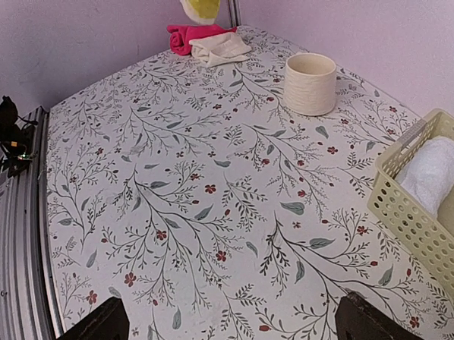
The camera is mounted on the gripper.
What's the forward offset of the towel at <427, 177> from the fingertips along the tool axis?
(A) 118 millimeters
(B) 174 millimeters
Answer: B
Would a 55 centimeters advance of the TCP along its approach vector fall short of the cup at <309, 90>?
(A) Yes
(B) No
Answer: B
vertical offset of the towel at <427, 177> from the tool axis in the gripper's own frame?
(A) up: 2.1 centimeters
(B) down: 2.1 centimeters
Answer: B
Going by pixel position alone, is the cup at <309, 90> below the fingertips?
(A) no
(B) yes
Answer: A
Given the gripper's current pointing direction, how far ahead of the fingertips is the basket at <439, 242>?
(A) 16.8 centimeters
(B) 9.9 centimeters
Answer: B
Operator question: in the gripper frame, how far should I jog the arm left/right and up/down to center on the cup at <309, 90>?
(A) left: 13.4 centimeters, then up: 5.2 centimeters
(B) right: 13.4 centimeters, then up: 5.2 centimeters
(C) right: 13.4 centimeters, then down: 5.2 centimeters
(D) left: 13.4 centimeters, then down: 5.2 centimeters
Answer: B
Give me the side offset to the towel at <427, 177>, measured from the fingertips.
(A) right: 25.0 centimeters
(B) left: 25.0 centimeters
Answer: A
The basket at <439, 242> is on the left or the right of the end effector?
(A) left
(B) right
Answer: B
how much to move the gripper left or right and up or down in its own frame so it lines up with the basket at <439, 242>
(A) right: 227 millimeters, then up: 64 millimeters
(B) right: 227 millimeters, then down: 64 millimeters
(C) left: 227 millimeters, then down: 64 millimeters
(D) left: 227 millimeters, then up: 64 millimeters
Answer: B
